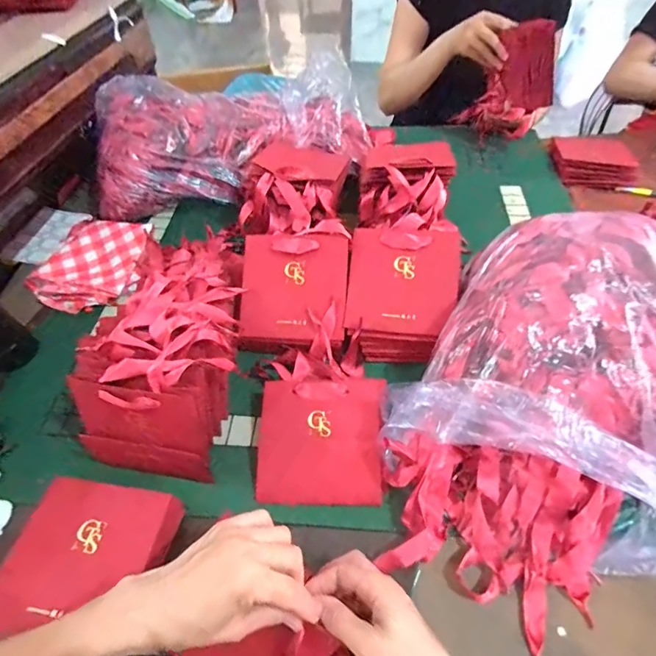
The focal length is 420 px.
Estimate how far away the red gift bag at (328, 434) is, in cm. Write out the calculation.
Endpoints: (256, 443), (380, 443)
Real size ~ 14.6 cm
Size in pixels = 380 - 256 = 124 px
Distance from the camera = focal length * real size / size in pixels = 420 * 14.6 / 124 = 49.5 cm
